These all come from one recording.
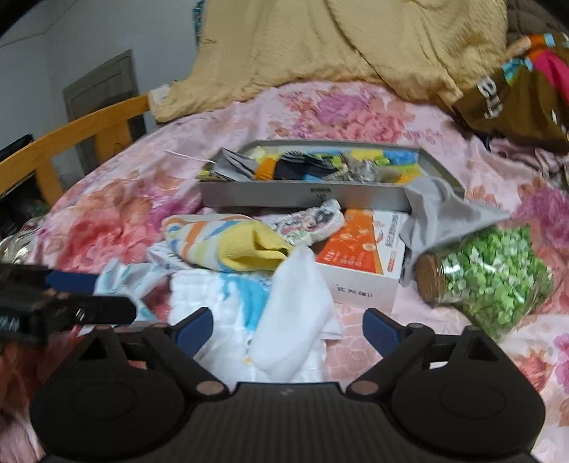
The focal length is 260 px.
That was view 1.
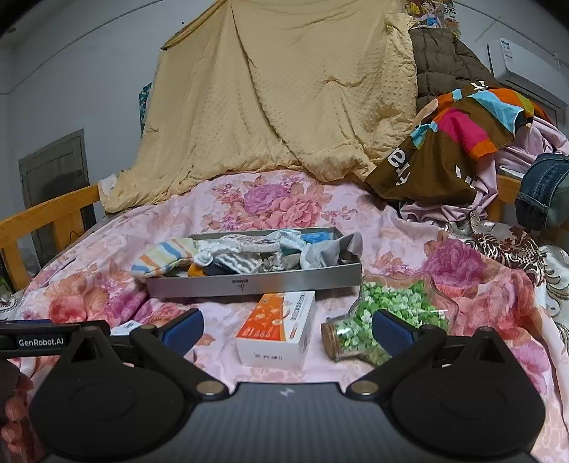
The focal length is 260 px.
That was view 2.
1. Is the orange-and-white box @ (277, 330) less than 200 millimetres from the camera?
No.
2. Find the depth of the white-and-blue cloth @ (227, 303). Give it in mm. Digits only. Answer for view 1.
191
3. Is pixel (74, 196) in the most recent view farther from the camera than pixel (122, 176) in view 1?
Yes.
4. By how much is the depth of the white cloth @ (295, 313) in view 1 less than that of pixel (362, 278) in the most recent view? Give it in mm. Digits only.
175
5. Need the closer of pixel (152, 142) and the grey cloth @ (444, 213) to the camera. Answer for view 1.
grey cloth @ (444, 213)
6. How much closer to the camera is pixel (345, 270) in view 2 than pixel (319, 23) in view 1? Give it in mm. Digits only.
272
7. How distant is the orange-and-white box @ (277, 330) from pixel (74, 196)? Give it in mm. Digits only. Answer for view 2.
711
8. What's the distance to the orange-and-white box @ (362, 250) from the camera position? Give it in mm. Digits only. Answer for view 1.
243
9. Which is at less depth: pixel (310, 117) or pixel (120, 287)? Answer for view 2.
pixel (120, 287)
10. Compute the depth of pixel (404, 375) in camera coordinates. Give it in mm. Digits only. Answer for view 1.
60
